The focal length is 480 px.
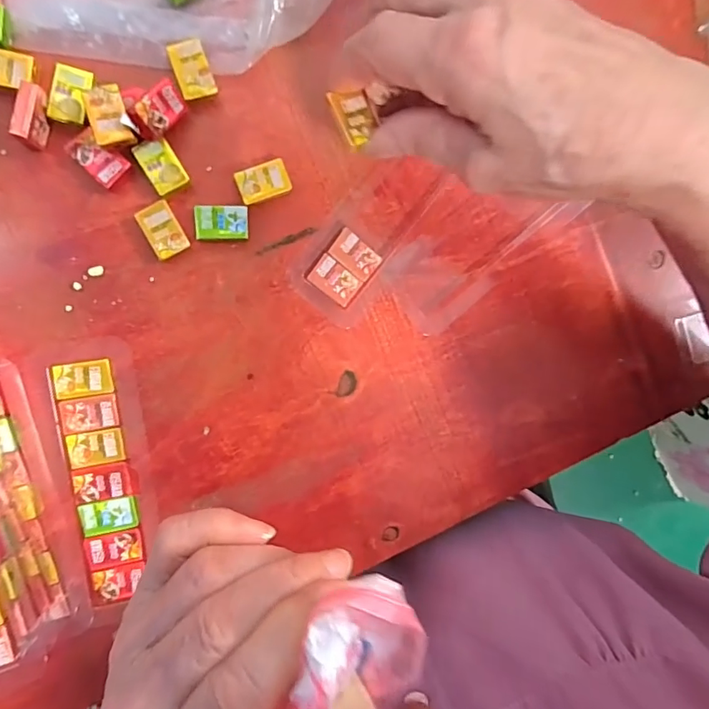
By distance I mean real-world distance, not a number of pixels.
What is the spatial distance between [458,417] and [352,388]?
0.210 ft

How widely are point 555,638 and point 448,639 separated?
5.2 centimetres

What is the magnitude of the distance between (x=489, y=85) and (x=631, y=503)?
1.19 metres

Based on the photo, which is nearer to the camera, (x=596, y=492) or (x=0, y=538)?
(x=0, y=538)

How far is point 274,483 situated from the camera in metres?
0.26

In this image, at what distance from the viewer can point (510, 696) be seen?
0.21 metres

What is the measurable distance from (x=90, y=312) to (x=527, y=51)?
21.9 cm

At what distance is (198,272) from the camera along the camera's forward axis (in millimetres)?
244

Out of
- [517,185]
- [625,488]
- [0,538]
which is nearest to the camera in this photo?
[517,185]

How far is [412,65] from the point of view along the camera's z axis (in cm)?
16.7

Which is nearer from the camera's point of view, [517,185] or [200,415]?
[517,185]

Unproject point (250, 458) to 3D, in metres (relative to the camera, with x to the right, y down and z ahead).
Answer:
(-0.055, 0.055, 0.253)

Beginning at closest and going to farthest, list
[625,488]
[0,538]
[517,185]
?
1. [517,185]
2. [0,538]
3. [625,488]

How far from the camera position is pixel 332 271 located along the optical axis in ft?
0.82

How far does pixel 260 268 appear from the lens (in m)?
0.25

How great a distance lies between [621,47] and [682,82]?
0.078 ft

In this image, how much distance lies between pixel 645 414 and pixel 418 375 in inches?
5.79

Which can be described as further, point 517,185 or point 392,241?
point 392,241

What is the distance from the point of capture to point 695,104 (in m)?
0.16

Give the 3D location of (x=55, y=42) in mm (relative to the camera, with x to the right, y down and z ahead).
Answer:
(-144, -150, 229)

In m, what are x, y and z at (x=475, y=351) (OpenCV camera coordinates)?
(0.069, -0.002, 0.273)

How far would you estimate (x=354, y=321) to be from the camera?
259 millimetres

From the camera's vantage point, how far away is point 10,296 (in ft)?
0.76
